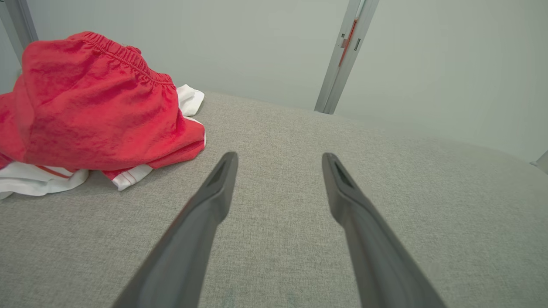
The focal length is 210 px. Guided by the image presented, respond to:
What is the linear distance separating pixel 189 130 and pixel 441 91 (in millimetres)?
842

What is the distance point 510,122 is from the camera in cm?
77.4

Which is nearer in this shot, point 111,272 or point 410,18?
point 111,272

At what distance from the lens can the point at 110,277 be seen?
0.518 feet

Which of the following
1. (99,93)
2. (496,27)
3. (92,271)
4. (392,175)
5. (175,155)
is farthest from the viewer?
(496,27)

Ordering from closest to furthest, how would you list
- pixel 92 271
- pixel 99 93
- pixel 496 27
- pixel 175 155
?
pixel 92 271
pixel 99 93
pixel 175 155
pixel 496 27

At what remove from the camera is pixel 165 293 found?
0.055 metres

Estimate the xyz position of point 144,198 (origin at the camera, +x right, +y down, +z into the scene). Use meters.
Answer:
(-0.129, 0.044, 0.211)

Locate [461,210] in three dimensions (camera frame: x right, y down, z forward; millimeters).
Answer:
(253, 76, 281)

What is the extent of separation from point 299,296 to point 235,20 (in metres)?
0.682

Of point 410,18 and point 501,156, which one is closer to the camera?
point 501,156

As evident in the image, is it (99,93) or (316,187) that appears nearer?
(99,93)

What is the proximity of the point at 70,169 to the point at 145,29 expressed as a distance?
0.618 metres

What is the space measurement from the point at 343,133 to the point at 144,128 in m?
0.313

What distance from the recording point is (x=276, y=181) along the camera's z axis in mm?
258

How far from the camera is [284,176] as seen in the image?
0.268 m

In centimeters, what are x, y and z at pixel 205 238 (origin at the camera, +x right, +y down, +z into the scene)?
(-2.3, 2.8, 7.1)

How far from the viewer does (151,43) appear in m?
0.651

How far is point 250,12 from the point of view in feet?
1.954

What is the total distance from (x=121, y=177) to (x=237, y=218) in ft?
0.397

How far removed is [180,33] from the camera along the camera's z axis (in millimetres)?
633

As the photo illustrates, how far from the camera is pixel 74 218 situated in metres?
0.183

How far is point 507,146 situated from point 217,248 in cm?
121.5
